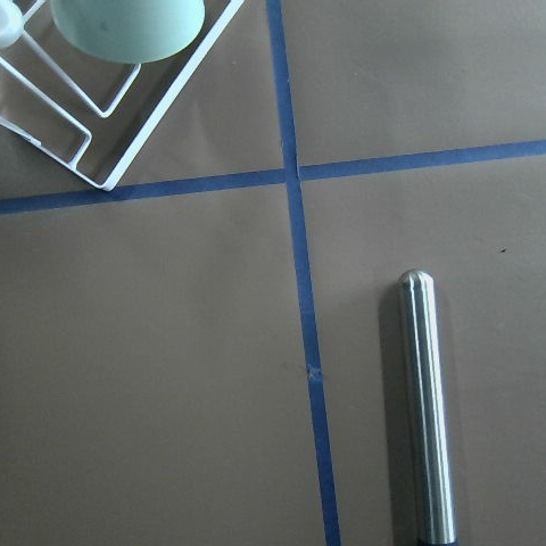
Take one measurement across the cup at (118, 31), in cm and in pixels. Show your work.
Actual size ≈ 6.6 cm
Edge pixels: (60, 31), (198, 31)
Size in pixels = 198 − 60 = 138 px
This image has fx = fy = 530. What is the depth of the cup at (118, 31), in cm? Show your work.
Distance from the camera = focal length × actual size / size in pixels = 530 × 6.6 / 138 = 25.3 cm
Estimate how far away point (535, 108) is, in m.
0.36
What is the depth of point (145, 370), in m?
0.35
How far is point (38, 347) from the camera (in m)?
0.35
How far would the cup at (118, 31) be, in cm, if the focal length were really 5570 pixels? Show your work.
Distance from the camera = focal length × actual size / size in pixels = 5570 × 6.6 / 138 = 266.4 cm
